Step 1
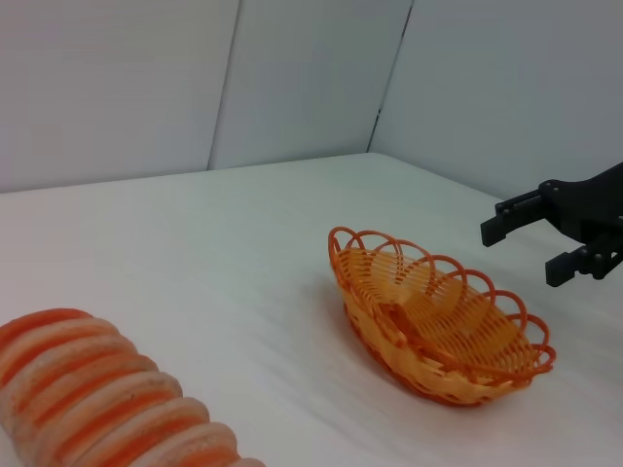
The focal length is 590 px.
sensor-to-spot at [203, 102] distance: 0.559 m
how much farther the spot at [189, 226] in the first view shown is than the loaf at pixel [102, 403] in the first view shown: 0.256 m
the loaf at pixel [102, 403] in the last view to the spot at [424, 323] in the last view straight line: 0.243 m
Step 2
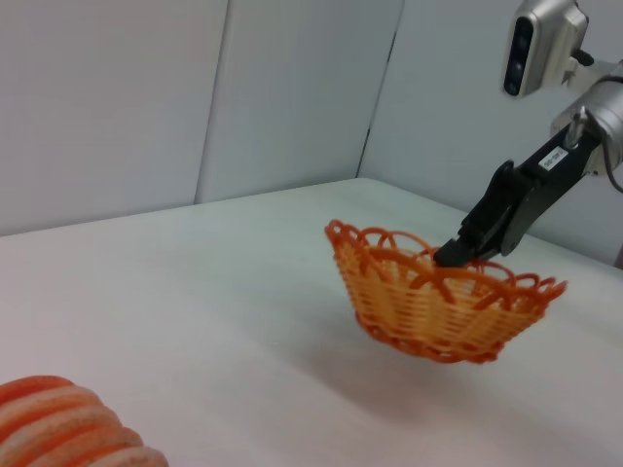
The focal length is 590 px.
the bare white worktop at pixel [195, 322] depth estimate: 0.380 m
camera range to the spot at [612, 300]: 0.605 m
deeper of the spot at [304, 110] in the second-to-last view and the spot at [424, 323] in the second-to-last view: The spot at [304, 110] in the second-to-last view
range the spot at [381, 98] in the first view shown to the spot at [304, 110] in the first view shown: 0.190 m
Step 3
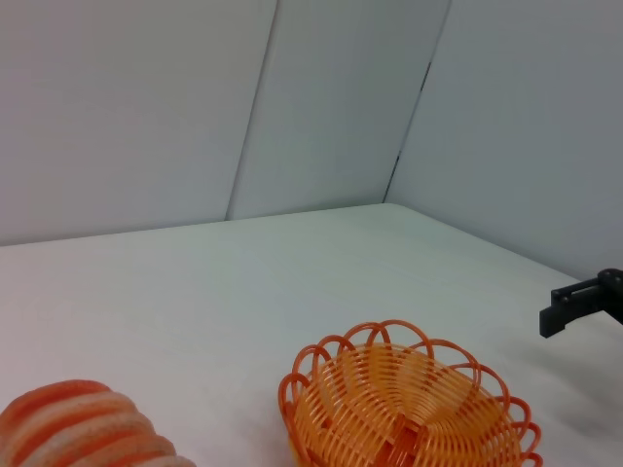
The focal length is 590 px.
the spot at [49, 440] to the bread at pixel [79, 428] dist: 0.010 m
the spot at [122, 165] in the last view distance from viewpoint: 0.472 m
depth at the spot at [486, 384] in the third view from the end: 0.304 m
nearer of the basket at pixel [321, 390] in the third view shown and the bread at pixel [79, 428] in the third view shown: The bread
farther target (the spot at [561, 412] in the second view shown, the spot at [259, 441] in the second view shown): The spot at [561, 412] in the second view shown
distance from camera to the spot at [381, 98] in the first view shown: 0.847 m
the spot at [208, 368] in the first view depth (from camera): 0.308 m
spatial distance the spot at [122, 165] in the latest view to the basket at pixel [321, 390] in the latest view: 0.256 m
